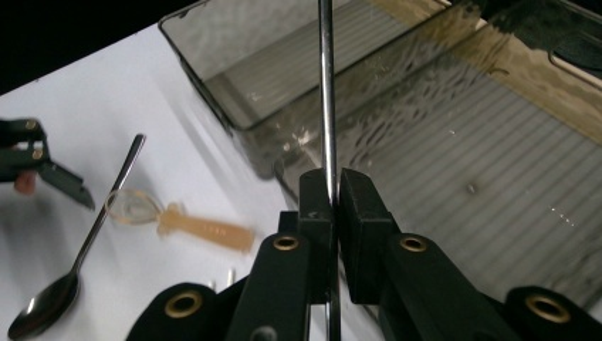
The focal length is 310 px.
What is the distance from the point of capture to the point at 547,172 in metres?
0.244

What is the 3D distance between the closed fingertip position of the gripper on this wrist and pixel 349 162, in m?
0.145

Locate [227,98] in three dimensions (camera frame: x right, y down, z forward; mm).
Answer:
(-76, -74, 320)

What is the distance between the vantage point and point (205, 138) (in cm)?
30.0

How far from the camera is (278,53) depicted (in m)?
0.345

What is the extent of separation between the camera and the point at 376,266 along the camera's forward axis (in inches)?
2.85

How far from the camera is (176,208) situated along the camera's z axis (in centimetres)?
25.5

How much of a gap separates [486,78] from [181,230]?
31.5cm

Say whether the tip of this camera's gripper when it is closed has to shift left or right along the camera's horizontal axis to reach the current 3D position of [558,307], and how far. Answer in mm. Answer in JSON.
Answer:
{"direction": "right", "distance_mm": 34}

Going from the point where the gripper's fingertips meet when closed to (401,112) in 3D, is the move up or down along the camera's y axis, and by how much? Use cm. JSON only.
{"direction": "up", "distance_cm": 5.2}

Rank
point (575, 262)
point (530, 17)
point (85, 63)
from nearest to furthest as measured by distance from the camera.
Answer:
1. point (575, 262)
2. point (530, 17)
3. point (85, 63)

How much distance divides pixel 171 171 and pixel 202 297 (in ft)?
0.832

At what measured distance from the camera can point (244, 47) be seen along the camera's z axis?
337 mm

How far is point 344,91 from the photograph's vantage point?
0.237 meters

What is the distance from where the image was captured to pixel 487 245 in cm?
22.2

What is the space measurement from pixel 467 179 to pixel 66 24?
0.590m

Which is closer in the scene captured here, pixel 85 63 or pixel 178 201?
pixel 178 201

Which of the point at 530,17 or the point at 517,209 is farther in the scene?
the point at 530,17

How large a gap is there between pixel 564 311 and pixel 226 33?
331 mm

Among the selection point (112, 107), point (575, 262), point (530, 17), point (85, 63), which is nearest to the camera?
point (575, 262)

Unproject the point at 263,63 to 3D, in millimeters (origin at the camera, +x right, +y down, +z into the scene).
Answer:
(-41, -118, 340)

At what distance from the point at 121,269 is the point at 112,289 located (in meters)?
0.015

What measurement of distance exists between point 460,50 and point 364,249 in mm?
221

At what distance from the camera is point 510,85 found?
0.291 metres

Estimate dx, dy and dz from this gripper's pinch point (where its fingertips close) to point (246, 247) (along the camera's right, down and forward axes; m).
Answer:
(-0.050, 0.052, 0.122)

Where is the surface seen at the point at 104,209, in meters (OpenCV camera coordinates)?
(-0.173, 0.034, 0.270)

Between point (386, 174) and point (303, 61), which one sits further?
point (303, 61)
